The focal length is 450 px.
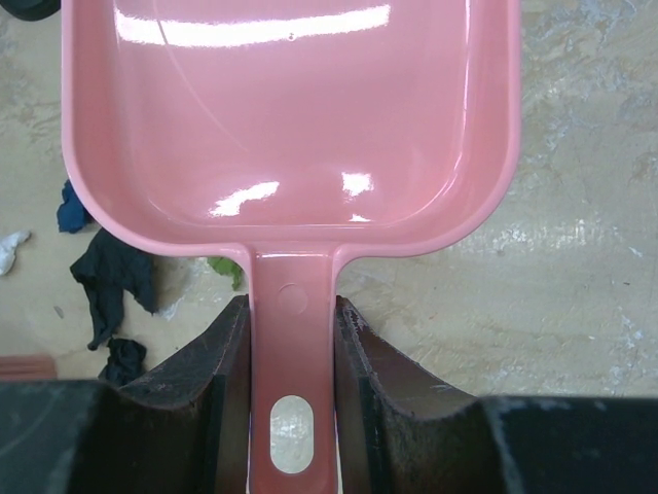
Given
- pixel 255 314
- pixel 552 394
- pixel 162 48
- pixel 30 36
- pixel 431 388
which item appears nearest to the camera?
pixel 431 388

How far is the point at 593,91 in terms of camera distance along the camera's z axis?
0.318 m

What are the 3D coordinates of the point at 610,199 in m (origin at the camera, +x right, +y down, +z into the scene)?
(0.186, -0.032, 0.308)

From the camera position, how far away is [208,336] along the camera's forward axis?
0.102 meters

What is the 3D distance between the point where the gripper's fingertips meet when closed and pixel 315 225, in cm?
3.6

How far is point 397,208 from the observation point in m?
0.154

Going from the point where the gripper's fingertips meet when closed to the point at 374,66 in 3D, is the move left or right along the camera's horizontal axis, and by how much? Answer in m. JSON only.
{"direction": "right", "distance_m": 0.027}

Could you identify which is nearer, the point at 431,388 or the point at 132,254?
the point at 431,388

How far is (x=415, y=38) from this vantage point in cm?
15.1

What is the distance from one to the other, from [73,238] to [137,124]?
11.87 inches

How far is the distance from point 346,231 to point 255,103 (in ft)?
0.173

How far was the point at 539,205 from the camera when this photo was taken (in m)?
0.316

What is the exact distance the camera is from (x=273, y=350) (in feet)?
0.314

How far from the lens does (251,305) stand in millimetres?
124

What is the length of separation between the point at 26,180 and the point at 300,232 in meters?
0.395

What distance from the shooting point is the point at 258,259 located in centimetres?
12.7

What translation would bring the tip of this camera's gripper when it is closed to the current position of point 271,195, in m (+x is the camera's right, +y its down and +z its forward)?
(-0.007, -0.046, 0.004)

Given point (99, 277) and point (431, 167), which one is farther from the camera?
point (99, 277)

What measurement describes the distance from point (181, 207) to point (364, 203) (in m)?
0.062

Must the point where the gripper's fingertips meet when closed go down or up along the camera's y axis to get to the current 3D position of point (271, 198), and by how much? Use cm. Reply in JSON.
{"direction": "up", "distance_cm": 4.5}

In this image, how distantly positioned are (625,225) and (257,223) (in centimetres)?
26.6

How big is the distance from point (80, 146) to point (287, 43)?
74 millimetres

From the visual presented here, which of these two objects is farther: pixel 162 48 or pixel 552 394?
pixel 552 394

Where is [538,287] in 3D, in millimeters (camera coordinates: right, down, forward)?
(141, 28, 310)

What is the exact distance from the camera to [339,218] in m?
0.153

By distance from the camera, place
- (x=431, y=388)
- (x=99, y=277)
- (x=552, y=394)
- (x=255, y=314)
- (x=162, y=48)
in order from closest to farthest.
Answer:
(x=431, y=388), (x=255, y=314), (x=162, y=48), (x=552, y=394), (x=99, y=277)

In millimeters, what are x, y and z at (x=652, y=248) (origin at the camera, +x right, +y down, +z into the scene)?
(207, 1, 299)
